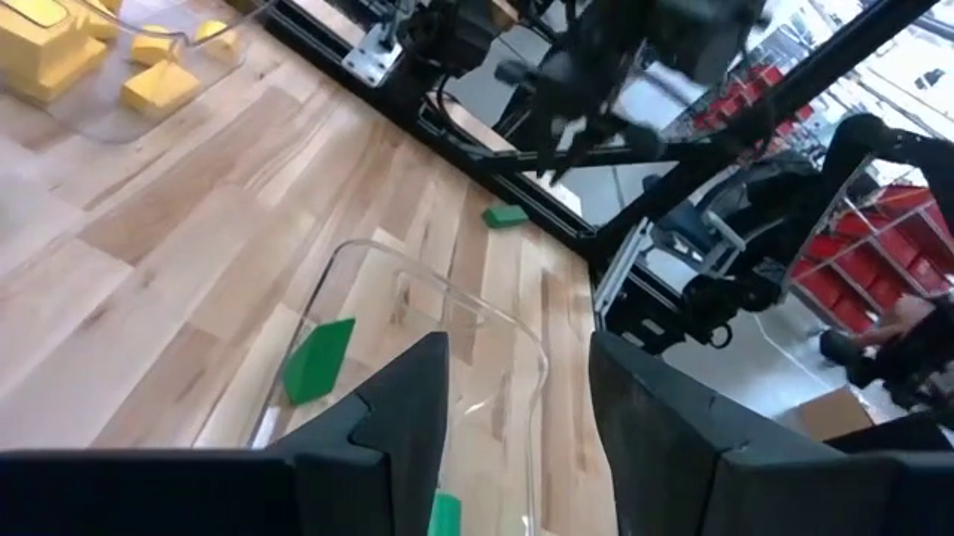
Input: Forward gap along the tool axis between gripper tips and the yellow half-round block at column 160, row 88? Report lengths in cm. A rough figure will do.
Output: 32 centimeters
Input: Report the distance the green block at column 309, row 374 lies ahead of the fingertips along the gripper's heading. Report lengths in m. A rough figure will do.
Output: 0.18 meters
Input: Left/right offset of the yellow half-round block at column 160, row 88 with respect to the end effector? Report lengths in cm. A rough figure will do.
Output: left by 27 centimeters
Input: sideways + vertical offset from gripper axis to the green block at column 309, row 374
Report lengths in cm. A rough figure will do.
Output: left by 12 centimeters, then down by 11 centimeters
